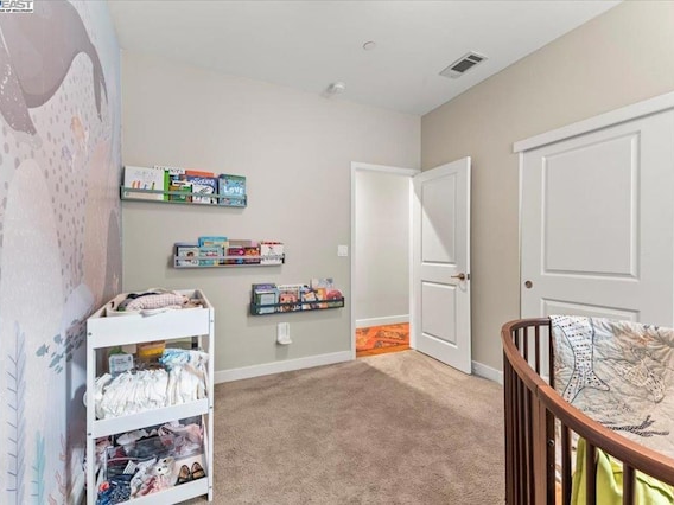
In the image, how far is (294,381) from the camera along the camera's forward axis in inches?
104

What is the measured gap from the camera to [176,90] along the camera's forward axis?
2.50 metres

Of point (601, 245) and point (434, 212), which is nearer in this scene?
point (601, 245)

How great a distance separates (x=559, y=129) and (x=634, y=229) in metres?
0.82

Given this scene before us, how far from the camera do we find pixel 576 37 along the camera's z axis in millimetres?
2099

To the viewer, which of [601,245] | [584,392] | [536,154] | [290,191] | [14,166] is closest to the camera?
[14,166]

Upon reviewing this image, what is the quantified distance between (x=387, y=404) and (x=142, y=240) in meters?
2.22

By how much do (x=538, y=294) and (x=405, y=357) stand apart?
145cm

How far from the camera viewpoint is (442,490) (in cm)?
145

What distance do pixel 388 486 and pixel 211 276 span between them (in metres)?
1.95

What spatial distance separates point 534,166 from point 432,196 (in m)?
1.01

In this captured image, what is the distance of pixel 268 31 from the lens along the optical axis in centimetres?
215

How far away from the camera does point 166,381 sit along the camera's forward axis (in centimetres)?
136

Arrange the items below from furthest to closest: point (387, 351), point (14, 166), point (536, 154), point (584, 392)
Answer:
point (387, 351)
point (536, 154)
point (584, 392)
point (14, 166)

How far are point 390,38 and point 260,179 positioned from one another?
1496 millimetres

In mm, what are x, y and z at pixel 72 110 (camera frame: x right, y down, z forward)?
(-1149, -617, 1351)

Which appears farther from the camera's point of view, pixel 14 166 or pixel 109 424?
pixel 109 424

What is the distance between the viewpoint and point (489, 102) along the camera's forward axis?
271 centimetres

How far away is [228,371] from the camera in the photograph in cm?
264

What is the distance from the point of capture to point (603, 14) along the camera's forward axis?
6.41 feet

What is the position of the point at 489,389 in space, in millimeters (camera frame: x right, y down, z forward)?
(1216, 1094, 2483)

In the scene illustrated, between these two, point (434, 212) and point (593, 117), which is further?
point (434, 212)

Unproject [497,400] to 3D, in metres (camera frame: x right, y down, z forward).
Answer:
(1.19, 1.10, 2.31)
